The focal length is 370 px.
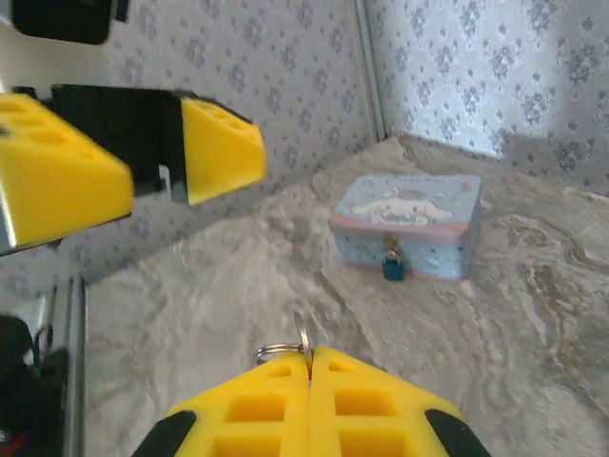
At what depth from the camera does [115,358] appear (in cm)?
49.0

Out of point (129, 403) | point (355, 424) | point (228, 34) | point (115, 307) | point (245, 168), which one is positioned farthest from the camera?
point (228, 34)

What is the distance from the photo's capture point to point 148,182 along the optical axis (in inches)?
7.18

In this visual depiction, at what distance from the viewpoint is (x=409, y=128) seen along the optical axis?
824mm

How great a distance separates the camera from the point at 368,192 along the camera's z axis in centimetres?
52.0

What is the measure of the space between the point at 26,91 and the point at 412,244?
38.4cm

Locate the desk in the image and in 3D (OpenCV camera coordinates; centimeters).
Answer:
(533, 315), at (23.6, 9.1, 38.2)

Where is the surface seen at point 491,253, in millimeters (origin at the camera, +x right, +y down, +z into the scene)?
(234, 33, 468)

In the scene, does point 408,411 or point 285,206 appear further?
point 285,206

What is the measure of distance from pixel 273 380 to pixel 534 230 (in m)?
0.509

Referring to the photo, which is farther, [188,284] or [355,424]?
[188,284]

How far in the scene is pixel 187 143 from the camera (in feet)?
0.562

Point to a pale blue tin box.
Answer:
[419,214]

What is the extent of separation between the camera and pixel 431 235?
41.8 cm

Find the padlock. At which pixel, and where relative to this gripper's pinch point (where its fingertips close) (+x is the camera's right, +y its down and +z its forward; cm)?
(392, 269), offset (10.7, 1.7, 37.2)

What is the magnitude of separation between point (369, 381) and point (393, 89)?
0.826 meters

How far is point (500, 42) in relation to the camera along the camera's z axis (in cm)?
55.3

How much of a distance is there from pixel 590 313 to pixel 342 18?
67.6 centimetres

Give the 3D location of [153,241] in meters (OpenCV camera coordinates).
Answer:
(-0.308, 0.027, 0.747)

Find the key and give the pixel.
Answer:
(303, 335)

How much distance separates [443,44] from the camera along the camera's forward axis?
25.31 inches
